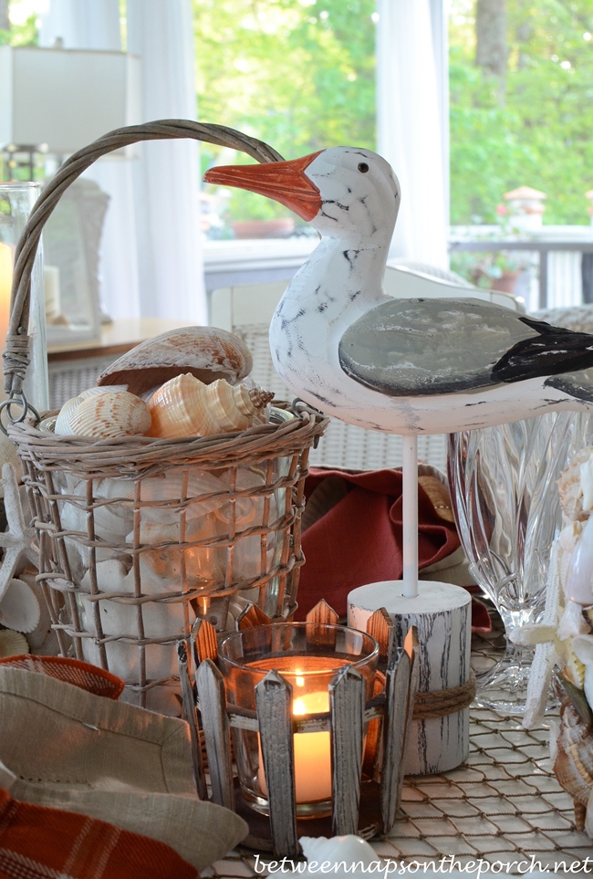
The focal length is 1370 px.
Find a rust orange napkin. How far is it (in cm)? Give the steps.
Location: (364, 537)
Opposite edges: (302, 537), (457, 538)
Size in the image = sqrt((457 - 302)^2 + (538 - 537)^2) = 155 px
Physical size: about 11.3 cm
Depth = focal length * physical size / size in the image = 1370 * 11.3 / 155 = 99.9 cm
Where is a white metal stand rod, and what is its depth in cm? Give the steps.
Location: (409, 516)
Opposite edges: (409, 596), (410, 435)
Size in the image = sqrt((410 - 409)^2 + (596 - 435)^2) = 161 px
Physical size: about 9.5 cm
Depth = focal length * physical size / size in the image = 1370 * 9.5 / 161 = 80.8 cm
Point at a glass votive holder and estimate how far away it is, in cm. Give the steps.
Location: (308, 699)
Opposite edges: (266, 814), (303, 622)
Size in the image = sqrt((303 - 266)^2 + (814 - 622)^2) = 196 px
Physical size: about 10.2 cm
Depth = focal length * physical size / size in the image = 1370 * 10.2 / 196 = 71.3 cm
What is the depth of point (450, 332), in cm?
74.0
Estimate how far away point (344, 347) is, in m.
0.753
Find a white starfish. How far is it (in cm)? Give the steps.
Location: (543, 644)
Opposite edges: (530, 728), (557, 540)
Size in the image = sqrt((557 - 530)^2 + (728 - 540)^2) = 190 px
Physical size: about 9.7 cm
Depth = focal length * physical size / size in the image = 1370 * 9.7 / 190 = 69.9 cm
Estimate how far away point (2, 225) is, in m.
0.962
